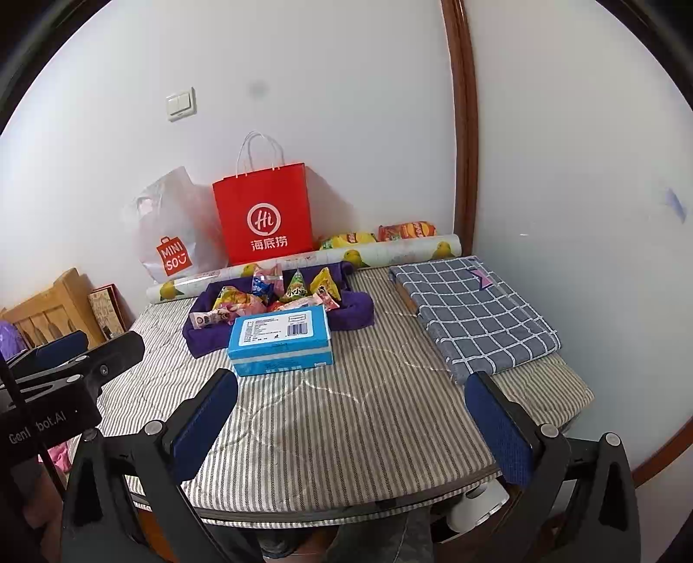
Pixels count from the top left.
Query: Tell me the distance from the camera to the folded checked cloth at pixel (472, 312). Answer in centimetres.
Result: 45.0 cm
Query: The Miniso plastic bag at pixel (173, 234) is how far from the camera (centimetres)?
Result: 55.0 cm
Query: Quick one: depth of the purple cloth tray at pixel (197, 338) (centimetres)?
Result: 42.7 cm
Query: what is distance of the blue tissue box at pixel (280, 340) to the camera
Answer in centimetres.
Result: 37.1 cm
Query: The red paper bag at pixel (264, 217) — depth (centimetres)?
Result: 60.9 cm
